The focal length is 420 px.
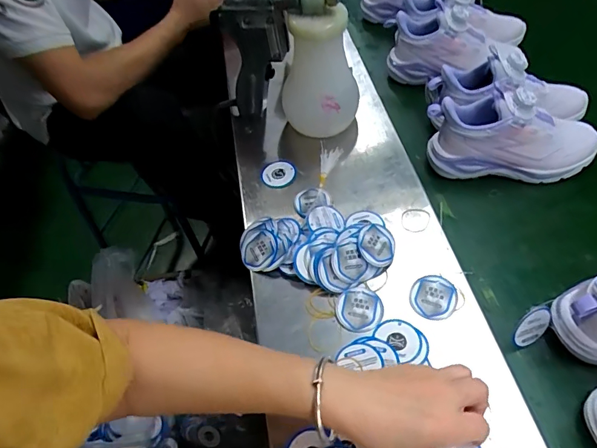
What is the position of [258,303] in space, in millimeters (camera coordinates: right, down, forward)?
(-45, 89, 470)

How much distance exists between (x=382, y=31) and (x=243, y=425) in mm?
754

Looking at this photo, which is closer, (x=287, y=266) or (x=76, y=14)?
(x=287, y=266)

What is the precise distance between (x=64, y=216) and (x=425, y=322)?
59.55 inches

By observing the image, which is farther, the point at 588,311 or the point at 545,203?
the point at 545,203

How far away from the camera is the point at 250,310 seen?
0.727m

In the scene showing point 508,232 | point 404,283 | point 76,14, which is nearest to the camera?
point 404,283

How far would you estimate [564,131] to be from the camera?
0.525 metres

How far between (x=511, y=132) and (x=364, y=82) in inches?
9.58

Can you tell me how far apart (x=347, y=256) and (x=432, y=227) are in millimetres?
115

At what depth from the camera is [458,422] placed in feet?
1.039

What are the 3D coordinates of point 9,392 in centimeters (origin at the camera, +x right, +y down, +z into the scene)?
(-16.6, 9.7, 24.2)

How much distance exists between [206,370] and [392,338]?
189 mm

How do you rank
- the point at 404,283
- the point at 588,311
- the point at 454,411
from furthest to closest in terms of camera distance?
the point at 404,283 → the point at 588,311 → the point at 454,411

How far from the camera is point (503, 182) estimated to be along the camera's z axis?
0.567 m

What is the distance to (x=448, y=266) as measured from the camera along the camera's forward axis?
468 millimetres

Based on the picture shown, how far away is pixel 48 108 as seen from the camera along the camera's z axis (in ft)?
2.563

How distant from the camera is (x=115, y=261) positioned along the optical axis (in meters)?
0.846

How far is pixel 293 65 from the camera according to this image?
56.8 centimetres

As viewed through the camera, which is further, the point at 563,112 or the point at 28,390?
the point at 563,112

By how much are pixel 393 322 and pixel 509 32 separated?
0.514 m

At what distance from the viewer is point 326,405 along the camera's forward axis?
31.2 centimetres

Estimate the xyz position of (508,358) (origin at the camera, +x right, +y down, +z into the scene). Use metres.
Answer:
(0.216, 0.138, 0.432)
